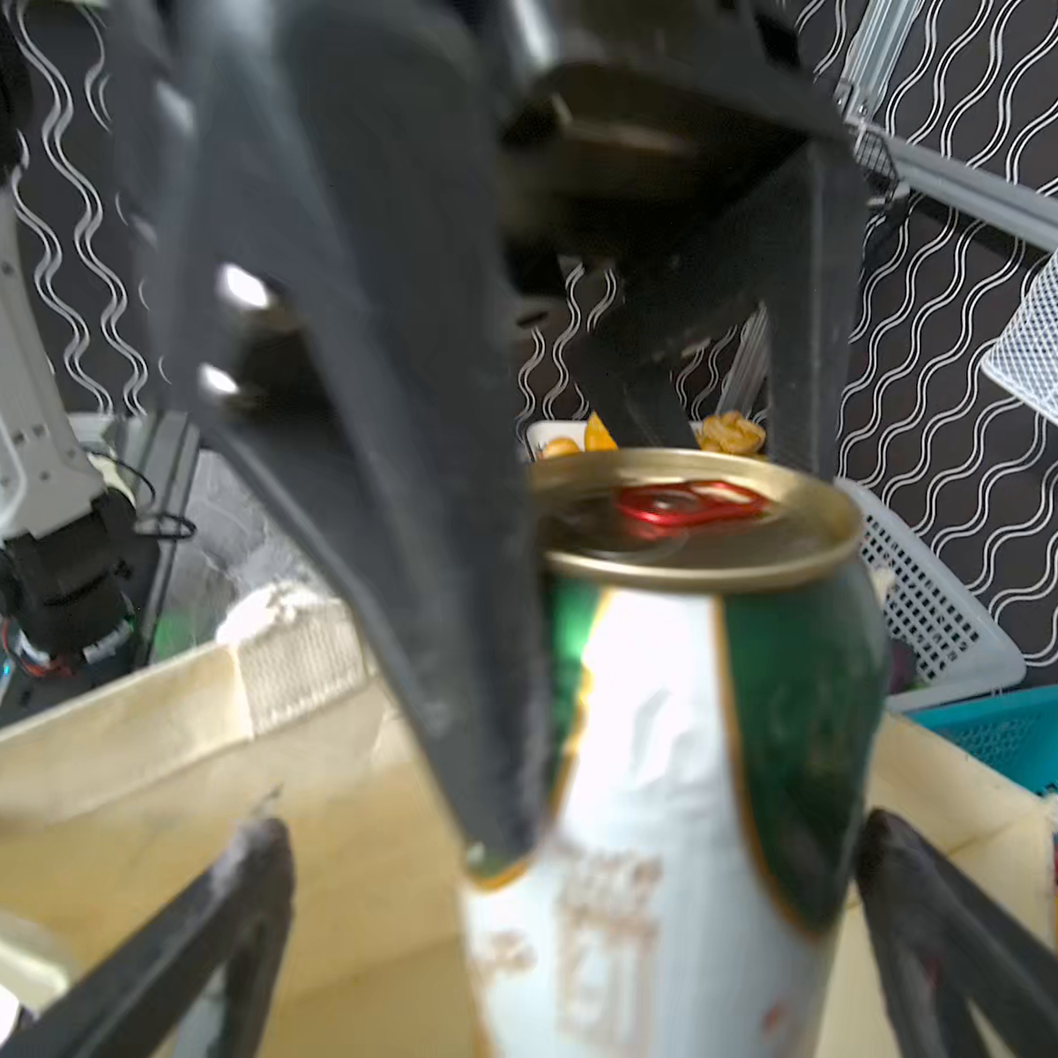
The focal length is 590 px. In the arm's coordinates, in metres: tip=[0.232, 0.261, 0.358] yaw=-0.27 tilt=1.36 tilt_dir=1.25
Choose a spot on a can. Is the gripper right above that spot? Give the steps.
Can: at (696, 733)
Spot straight below the gripper: (571, 850)
Error right in the picture ≈ 0.004 m
Error up in the picture ≈ -0.005 m, after correcting for the viewing angle (in raw pixels, the point is above the landing spot)
Picture right, in the arm's axes = (cos(yaw), sin(yaw)) = (cos(-0.27), sin(-0.27)) = (0.964, -0.267)
Picture up, in the arm's axes = (-sin(yaw), cos(yaw)) = (0.267, 0.964)
Move = error right * picture right + error up * picture up = 0.004 * (0.964, -0.267) + (-0.005) * (0.267, 0.964) = (0.003, -0.006) m
Target = tip + move = (0.232, 0.261) + (0.003, -0.006) = (0.235, 0.255) m
Distance to move = sqrt(0.003^2 + (-0.006)^2) = 0.007 m
Lined up (within 0.02 m)? 0.007 < 0.02, so yes
